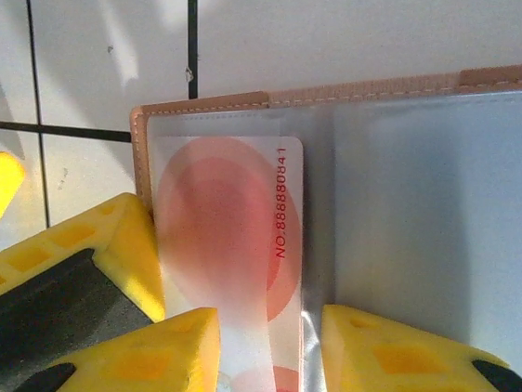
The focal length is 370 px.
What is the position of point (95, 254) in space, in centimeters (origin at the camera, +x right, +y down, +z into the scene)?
(-4.0, 1.4, 8.9)

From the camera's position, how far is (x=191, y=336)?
7.4cm

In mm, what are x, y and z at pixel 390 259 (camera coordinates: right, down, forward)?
(27, 13, 77)

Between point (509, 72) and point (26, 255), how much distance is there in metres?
0.113

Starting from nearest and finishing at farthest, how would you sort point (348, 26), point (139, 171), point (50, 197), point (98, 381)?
point (98, 381) < point (348, 26) < point (139, 171) < point (50, 197)

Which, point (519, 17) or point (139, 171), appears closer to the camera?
point (519, 17)

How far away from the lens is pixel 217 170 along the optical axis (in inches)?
3.84

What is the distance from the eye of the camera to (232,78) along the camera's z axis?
102 millimetres

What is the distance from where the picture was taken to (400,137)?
0.072 metres

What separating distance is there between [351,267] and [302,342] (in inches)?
0.98

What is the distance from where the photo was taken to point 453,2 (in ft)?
0.228

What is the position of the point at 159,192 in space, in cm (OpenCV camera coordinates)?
(-3.1, -0.1, 11.3)

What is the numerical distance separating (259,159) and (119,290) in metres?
0.049

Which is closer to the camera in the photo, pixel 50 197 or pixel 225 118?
pixel 225 118

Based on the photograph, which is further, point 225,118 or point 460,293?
point 225,118

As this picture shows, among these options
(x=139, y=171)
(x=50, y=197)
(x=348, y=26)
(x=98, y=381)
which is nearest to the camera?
(x=98, y=381)

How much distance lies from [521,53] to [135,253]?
0.100m

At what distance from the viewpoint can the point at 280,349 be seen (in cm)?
9.5

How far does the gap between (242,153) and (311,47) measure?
31 millimetres

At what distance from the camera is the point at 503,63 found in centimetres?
6.7

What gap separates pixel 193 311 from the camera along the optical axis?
0.285 ft

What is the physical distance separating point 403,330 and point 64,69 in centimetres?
15.6

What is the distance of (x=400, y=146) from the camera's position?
0.072 metres
